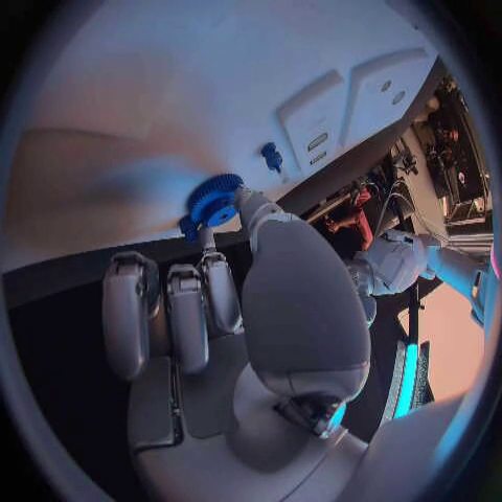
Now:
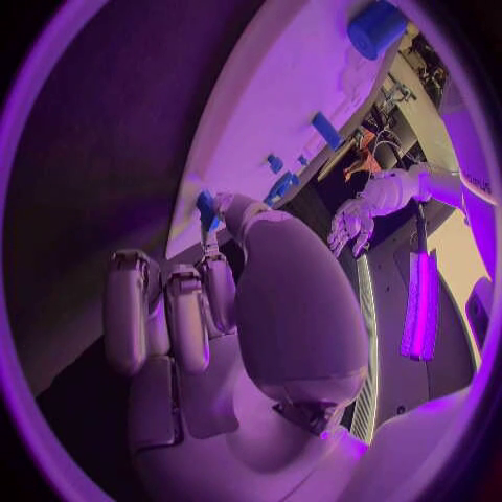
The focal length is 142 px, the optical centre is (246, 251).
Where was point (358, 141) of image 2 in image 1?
[353, 197]
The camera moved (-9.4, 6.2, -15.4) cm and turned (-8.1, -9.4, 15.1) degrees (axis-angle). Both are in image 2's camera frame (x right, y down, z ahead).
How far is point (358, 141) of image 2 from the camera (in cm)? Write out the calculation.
Match in image 1: (353, 197)
Lens distortion: too large to triangulate
Depth ≈ 102.7 cm
